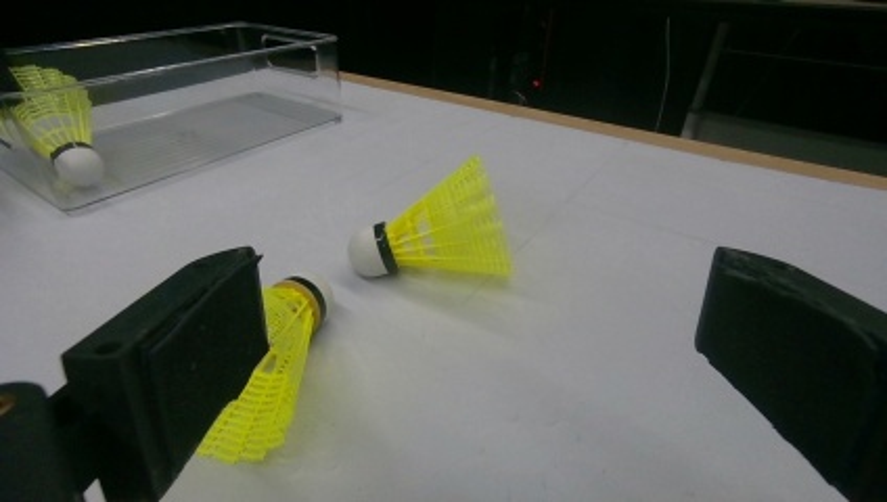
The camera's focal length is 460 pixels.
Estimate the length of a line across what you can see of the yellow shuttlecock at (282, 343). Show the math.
Actual span ~ 7.7 cm
Edge pixels: (234, 461), (309, 277)
Apparent span = sqrt((309 - 234)**2 + (461 - 277)**2) = 199 px
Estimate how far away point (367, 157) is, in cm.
37.7
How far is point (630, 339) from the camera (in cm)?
20.7
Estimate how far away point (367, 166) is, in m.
0.364
